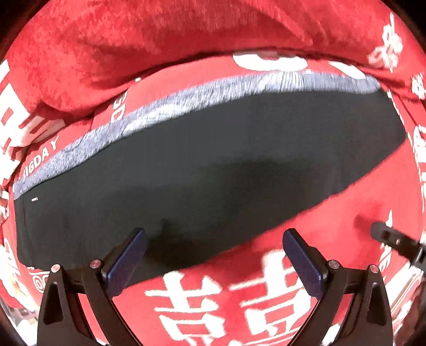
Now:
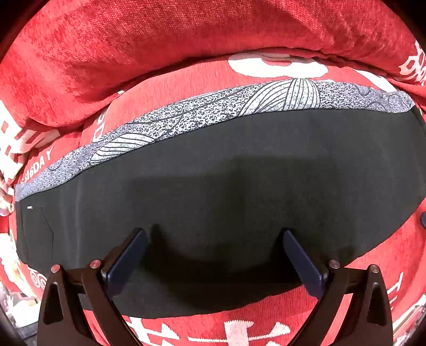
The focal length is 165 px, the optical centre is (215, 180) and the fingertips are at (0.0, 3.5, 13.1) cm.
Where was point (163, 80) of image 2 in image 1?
[180, 70]
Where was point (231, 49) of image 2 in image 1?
[235, 47]
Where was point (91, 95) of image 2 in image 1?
[109, 82]
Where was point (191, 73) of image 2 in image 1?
[204, 65]
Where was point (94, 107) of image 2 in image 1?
[111, 92]
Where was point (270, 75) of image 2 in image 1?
[265, 69]
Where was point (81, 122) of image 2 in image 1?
[92, 109]
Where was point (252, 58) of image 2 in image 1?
[251, 54]
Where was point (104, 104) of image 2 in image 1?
[120, 91]
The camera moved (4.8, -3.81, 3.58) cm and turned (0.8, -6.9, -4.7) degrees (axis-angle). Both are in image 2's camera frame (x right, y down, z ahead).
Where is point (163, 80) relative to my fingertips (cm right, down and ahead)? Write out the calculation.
In image 1: (180, 70)
Lens distortion: too large to triangulate
Depth ≈ 15.9 cm
Right of the camera ≈ -6.0 cm
Down from the camera ≈ -11.6 cm
From the fingertips = (right, down, depth) - fingertips = (-6.0, -11.6, 15.9) - (0.0, 3.5, 13.1) = (-6.0, -15.1, 2.8) cm
Would closing now pinch that exact spot? no
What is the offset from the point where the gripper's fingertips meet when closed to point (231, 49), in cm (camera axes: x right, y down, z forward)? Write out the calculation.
In image 1: (235, 47)
Lens distortion: too large to triangulate
Depth ≈ 13.7 cm
Right of the camera ≈ 1.8 cm
Down from the camera ≈ -14.4 cm
From the fingertips = (right, down, depth) - fingertips = (1.8, -14.4, 13.7) - (0.0, 3.5, 13.1) = (1.8, -17.9, 0.6) cm
Would closing now pinch that exact spot? no
